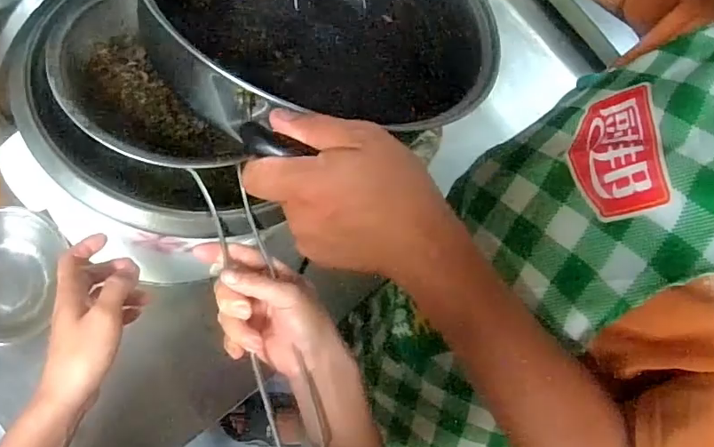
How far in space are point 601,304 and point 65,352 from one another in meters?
0.39

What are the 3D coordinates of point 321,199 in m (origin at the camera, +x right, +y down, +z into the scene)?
(-0.020, -0.014, 0.317)

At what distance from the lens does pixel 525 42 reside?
1.15 meters

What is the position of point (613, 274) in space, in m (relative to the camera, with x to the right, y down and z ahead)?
(0.198, 0.030, 0.383)

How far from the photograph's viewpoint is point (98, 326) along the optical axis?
328mm

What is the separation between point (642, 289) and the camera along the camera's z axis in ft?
1.17

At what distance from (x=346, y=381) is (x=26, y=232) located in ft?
1.29

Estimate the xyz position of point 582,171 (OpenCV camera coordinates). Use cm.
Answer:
(19.3, -4.8, 43.3)

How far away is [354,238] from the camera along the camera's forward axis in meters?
0.33

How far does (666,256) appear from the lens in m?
0.35

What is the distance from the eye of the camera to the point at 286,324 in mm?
403

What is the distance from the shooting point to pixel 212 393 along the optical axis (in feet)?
4.14

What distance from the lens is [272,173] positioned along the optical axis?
12.68 inches

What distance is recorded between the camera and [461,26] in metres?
0.52
